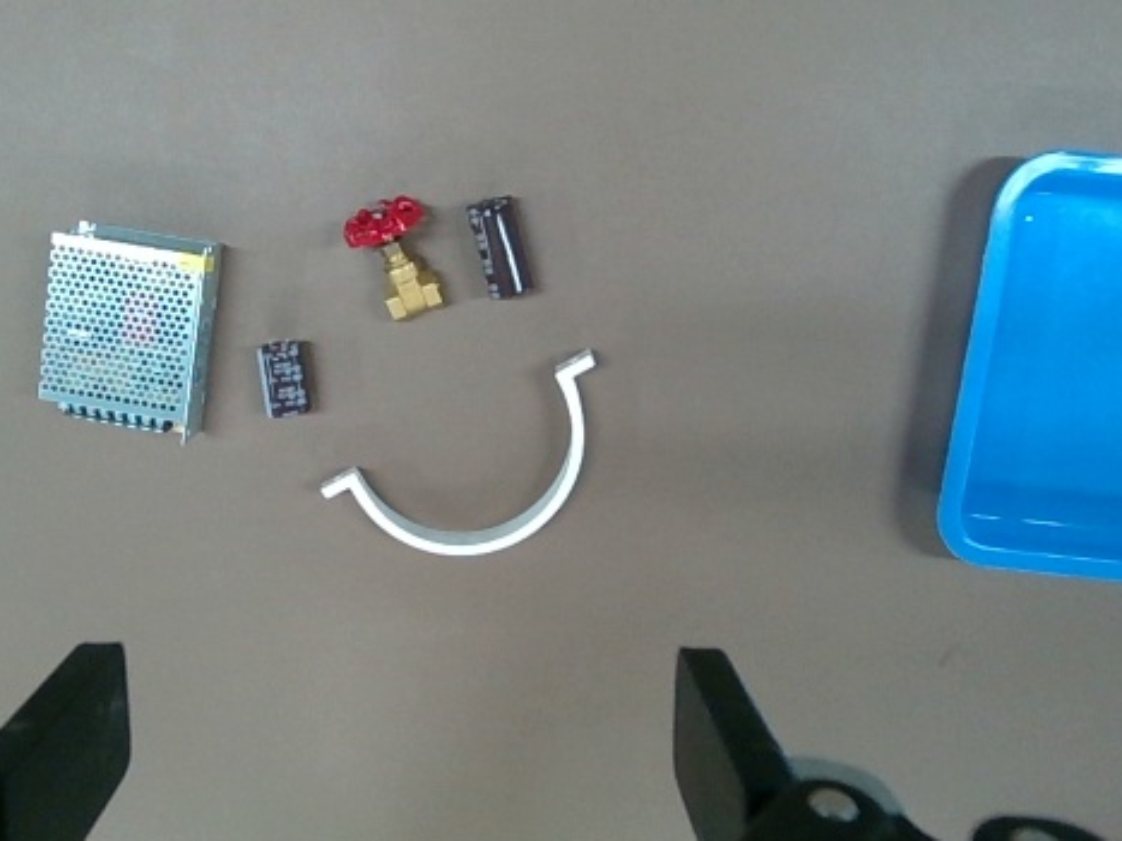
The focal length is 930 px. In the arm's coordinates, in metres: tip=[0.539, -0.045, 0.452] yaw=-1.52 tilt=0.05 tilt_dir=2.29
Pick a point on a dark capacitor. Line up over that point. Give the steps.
Dark capacitor: pixel (500, 241)
Going straight down, the gripper lands at: (472, 357)
Gap right in the image ≈ 0.020 m
Gap up in the image ≈ 0.076 m
Image right, in the arm's axes = (cos(yaw), sin(yaw)) = (cos(-1.52), sin(-1.52)) = (0.051, -0.999)
Image up, in the arm's axes = (-sin(yaw), cos(yaw)) = (0.999, 0.051)
Move = gap right × image right + gap up × image up = 0.020 × (0.051, -0.999) + 0.076 × (0.999, 0.051) = (0.077, -0.016) m
Goal = tip + move = (0.539, -0.045) + (0.077, -0.016) = (0.616, -0.061) m
Length of the move = √(0.077² + (-0.016)²) = 0.079 m
Lined up to begin with (within 0.02 m)? 0.079 ≥ 0.02, so no
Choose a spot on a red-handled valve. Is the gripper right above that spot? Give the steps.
Red-handled valve: pixel (397, 258)
Going straight down, the gripper lands at: (472, 357)
Gap right in the image ≈ -0.045 m
Gap up in the image ≈ 0.066 m
Image right, in the arm's axes = (cos(yaw), sin(yaw)) = (cos(-1.52), sin(-1.52)) = (0.051, -0.999)
Image up, in the arm's axes = (-sin(yaw), cos(yaw)) = (0.999, 0.051)
Move = gap right × image right + gap up × image up = -0.045 × (0.051, -0.999) + 0.066 × (0.999, 0.051) = (0.064, 0.048) m
Goal = tip + move = (0.539, -0.045) + (0.064, 0.048) = (0.603, 0.003) m
Length of the move = √(0.064² + 0.048²) = 0.080 m
Lined up (within 0.02 m)? 0.080 ≥ 0.02, so no
